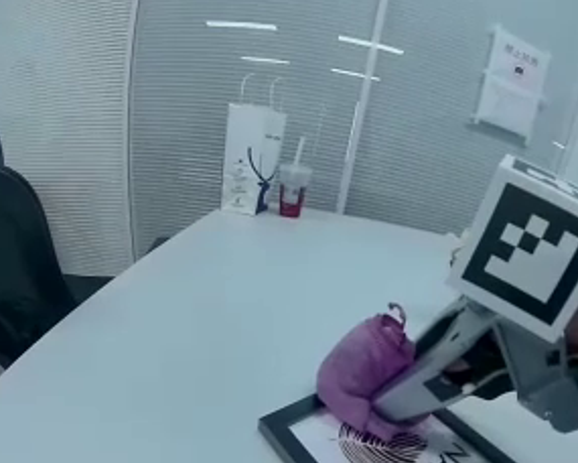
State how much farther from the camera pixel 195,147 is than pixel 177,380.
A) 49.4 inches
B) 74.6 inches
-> A
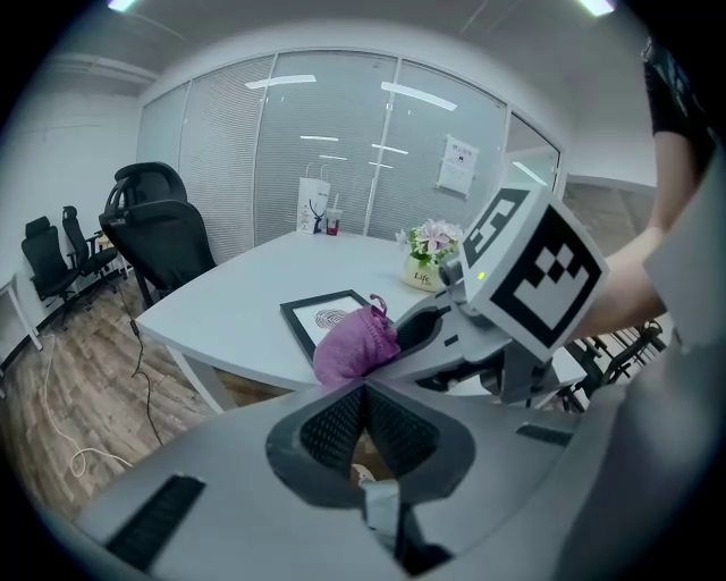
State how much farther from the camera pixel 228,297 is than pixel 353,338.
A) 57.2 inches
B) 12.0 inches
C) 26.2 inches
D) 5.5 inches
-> D
